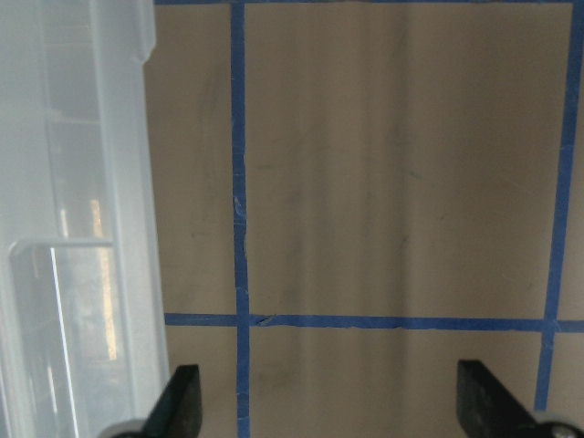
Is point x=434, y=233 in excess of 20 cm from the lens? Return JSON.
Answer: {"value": true}
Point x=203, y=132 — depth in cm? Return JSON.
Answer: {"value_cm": 31.6}
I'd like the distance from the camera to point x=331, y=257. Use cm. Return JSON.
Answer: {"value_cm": 32.8}
